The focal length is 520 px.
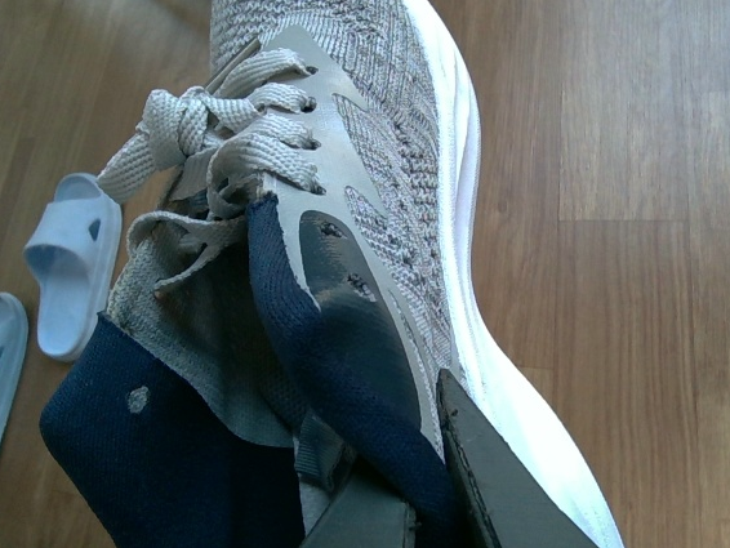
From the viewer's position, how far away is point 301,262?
0.076 metres

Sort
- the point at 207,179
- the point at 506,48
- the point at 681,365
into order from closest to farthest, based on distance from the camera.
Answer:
the point at 207,179
the point at 681,365
the point at 506,48

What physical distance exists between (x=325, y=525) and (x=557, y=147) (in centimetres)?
51.3

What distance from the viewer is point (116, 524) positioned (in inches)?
4.00

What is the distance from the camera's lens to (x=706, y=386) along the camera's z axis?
0.410m

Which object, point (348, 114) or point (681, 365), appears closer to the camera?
point (348, 114)

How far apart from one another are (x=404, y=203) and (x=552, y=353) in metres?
0.388

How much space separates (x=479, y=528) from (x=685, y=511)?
1.448ft

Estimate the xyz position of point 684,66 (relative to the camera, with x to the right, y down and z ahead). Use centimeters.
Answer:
(31.1, -20.3, 48.5)

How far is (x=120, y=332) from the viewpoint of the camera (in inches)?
3.95

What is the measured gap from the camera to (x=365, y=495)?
6.5 centimetres

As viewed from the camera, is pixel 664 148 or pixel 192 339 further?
pixel 664 148

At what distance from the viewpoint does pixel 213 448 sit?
0.356 ft

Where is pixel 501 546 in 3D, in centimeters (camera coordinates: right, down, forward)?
(1.6, 3.1, 5.9)

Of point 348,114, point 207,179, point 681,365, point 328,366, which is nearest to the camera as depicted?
point 328,366

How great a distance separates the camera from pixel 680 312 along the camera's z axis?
0.431 m

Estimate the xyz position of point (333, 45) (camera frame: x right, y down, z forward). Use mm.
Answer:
(-8, -61, 136)

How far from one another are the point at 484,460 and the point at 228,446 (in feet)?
0.199

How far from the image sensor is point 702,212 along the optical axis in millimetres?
446

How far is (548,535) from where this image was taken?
2.31 inches

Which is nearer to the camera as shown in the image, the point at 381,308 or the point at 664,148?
the point at 381,308

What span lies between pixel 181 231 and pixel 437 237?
62mm

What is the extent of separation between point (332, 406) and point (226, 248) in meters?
0.045
